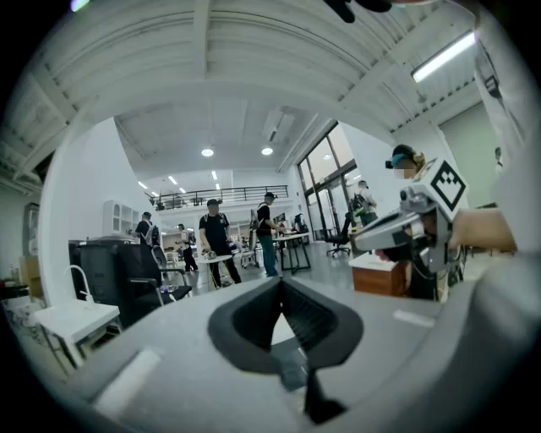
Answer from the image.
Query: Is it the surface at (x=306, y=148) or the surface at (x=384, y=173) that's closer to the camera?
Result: The surface at (x=384, y=173).
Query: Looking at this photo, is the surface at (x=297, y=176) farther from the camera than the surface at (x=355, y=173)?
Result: yes
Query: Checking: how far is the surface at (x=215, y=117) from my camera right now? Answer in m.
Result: Its depth is about 4.18 m.
